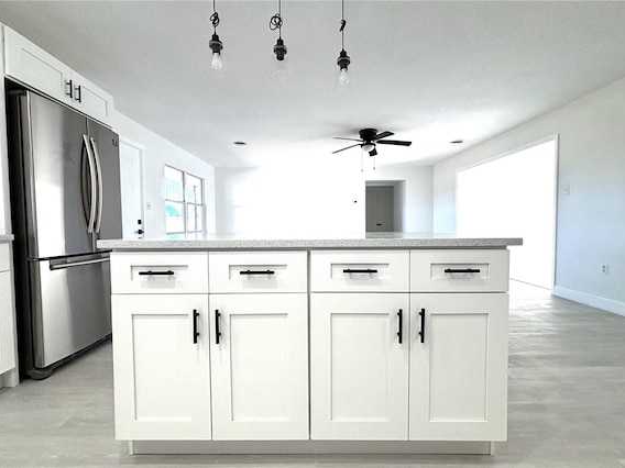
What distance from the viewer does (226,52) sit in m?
2.76

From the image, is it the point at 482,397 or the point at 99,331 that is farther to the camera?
the point at 99,331

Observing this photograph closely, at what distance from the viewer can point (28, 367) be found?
6.91 feet

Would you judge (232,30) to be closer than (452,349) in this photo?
No

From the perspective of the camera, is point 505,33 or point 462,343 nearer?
point 462,343

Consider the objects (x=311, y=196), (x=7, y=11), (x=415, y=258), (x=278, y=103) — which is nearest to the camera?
(x=415, y=258)

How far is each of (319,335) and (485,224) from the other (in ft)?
21.7

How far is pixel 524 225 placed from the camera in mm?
5940

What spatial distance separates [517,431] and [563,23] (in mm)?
2758

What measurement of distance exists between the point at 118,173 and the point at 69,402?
1836 millimetres

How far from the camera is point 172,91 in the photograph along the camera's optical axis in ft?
11.5

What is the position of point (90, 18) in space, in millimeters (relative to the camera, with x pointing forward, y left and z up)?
(2260, 1507, 1469)

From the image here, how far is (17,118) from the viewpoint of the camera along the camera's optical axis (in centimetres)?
204

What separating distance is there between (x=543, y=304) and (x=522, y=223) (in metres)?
2.51

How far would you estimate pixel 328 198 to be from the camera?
8.48 m

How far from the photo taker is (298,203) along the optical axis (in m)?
8.47

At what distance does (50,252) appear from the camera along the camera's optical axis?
2.17 metres

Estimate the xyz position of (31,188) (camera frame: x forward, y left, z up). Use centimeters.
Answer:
(207, 175, 28)

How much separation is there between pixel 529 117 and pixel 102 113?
5.15 m

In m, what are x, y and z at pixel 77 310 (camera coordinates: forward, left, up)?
(2.38, 1.68, -0.55)

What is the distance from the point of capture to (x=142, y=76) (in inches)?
123

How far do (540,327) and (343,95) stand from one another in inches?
121

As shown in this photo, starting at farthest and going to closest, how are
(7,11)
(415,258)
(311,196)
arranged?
1. (311,196)
2. (7,11)
3. (415,258)
